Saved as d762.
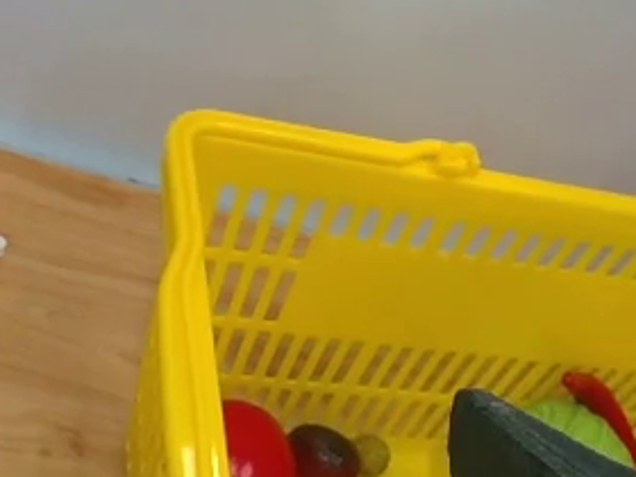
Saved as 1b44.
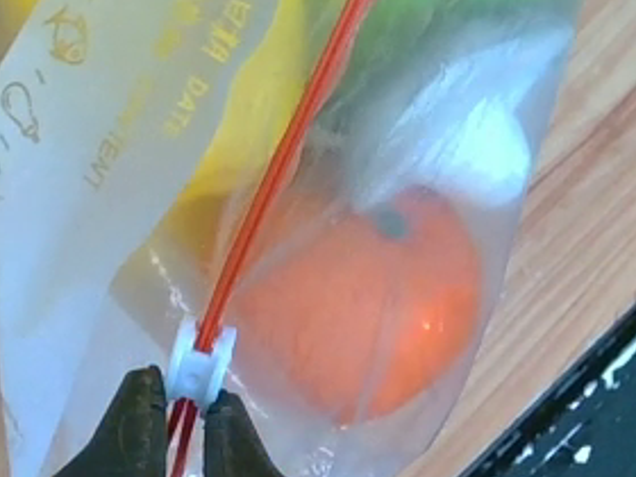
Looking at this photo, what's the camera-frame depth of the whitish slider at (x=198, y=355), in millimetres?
136
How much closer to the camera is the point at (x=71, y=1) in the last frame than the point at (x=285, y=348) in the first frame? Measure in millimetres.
354
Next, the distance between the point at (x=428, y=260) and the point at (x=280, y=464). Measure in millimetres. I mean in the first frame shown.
139
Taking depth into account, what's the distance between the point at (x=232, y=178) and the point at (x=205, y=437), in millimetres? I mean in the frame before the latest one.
159
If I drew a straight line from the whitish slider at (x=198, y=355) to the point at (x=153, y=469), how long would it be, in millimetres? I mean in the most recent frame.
37
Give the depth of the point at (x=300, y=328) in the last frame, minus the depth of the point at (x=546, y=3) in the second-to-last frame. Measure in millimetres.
-426
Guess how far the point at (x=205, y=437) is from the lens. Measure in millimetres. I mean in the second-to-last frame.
290
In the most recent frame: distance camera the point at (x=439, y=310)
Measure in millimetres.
228
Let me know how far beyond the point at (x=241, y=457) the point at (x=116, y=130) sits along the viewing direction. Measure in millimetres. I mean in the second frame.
75
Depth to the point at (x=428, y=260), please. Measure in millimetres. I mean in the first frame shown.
487
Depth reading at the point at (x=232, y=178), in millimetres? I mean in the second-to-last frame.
418
